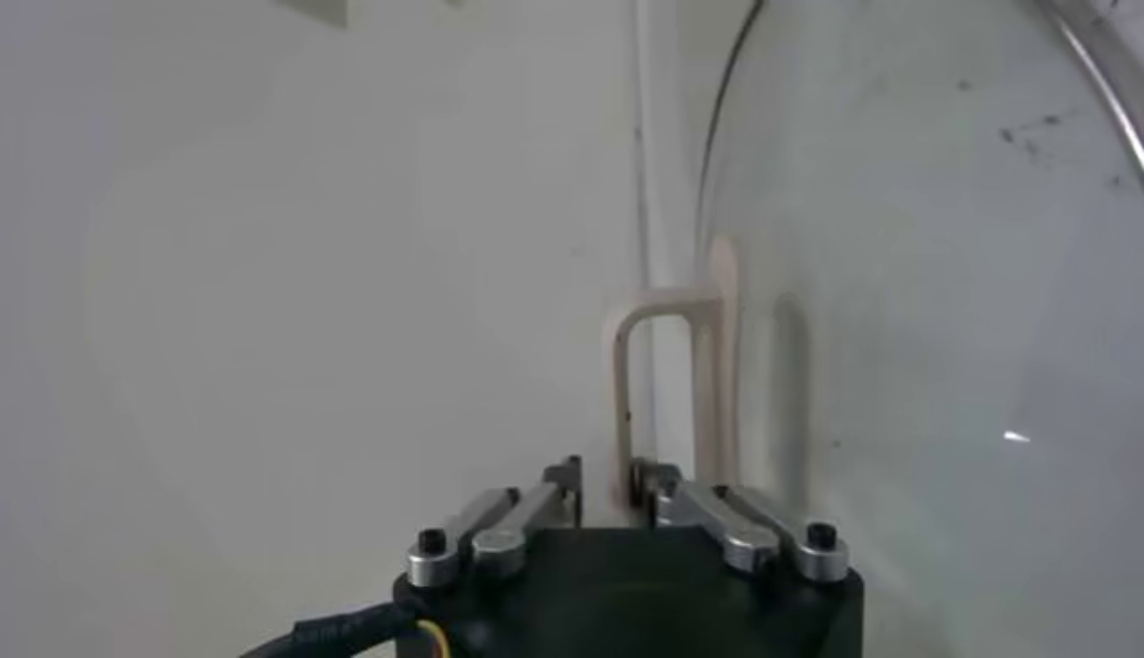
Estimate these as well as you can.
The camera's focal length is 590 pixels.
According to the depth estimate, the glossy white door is 13.7 centimetres from the camera.
